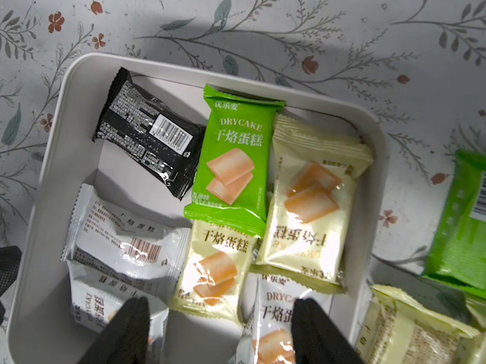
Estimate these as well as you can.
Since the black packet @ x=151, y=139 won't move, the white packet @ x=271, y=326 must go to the left in the image to meet it.
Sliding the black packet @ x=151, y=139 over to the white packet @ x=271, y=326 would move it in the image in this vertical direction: down.
